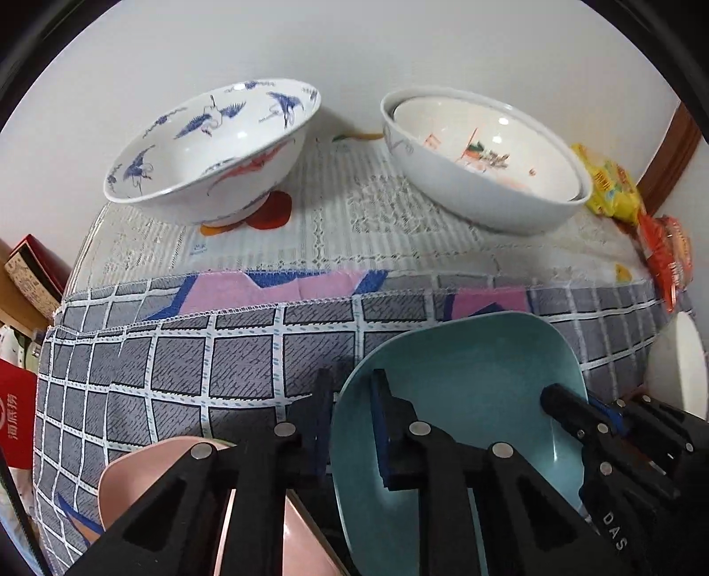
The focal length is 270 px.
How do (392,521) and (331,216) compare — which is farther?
(331,216)

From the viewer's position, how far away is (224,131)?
0.689 ft

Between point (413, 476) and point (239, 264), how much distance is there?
17.1cm

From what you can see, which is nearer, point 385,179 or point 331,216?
point 331,216

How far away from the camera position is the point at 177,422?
0.12 meters

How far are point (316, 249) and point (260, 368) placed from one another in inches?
3.61

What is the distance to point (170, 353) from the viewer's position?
0.14m

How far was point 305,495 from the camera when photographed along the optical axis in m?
0.12

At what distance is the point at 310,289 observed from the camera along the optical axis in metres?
0.16

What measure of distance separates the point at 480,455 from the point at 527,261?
16.6cm

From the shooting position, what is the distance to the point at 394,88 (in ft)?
0.71

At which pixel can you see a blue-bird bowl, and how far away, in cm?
(213, 151), 21.4 cm

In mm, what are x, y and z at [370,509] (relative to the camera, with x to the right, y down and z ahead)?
(9, 92, 100)

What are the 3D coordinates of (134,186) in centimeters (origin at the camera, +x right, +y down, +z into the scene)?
(-17.4, -9.7, 15.1)

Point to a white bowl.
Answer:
[677,368]

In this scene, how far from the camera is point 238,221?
8.03 inches

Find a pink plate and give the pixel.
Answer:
(146, 483)

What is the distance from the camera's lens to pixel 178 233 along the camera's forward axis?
19.9cm

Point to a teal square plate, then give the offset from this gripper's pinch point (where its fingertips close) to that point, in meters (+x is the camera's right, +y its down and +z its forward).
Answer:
[469, 398], offset (0.063, 0.013, -0.002)

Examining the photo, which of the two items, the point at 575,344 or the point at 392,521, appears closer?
the point at 392,521

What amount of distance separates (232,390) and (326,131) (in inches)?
10.84
